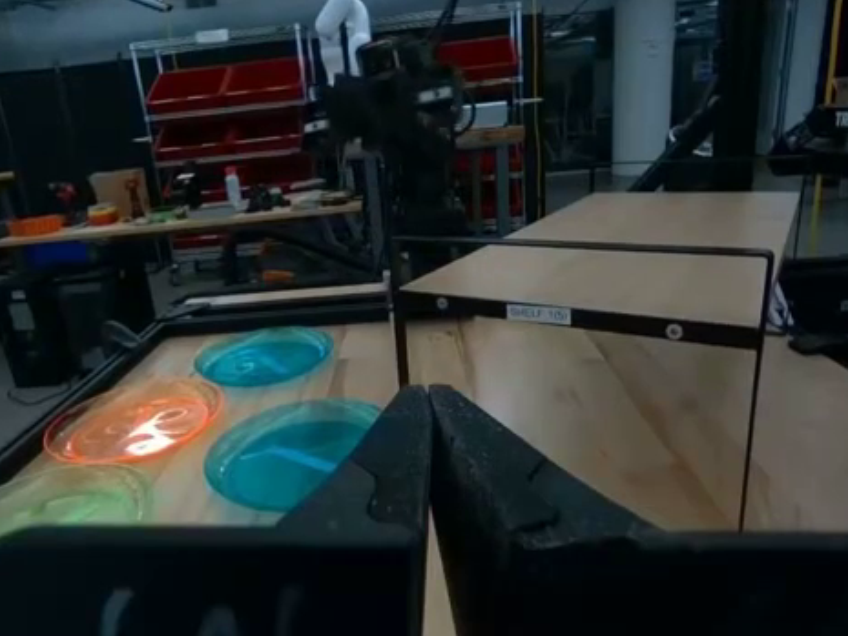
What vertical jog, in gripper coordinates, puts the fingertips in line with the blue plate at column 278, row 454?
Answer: 8.3 in down
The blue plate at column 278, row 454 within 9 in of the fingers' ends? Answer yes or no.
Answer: no
